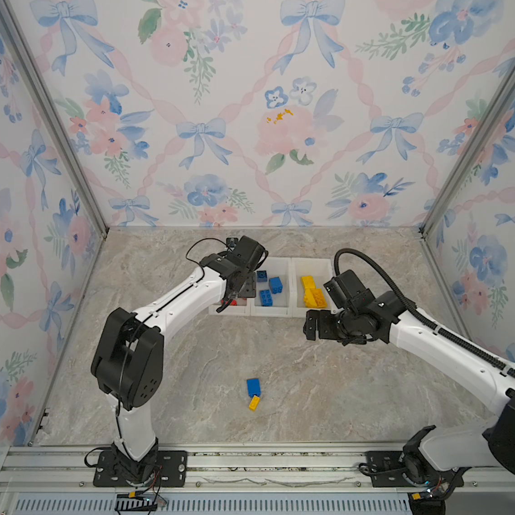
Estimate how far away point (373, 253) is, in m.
1.17
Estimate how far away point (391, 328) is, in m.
0.56
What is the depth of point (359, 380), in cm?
88.9
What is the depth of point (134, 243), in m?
1.19
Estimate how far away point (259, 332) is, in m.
0.97
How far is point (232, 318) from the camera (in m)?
1.00
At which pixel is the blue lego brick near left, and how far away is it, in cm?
(267, 300), 101.8 cm
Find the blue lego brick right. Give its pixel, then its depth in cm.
(276, 283), 105.2 cm
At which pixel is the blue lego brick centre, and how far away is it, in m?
(254, 387), 0.870 m
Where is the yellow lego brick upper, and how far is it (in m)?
(309, 283), 1.060 m
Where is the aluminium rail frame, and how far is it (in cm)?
(235, 482), 74.4 cm
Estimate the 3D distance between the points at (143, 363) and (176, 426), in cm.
42.7
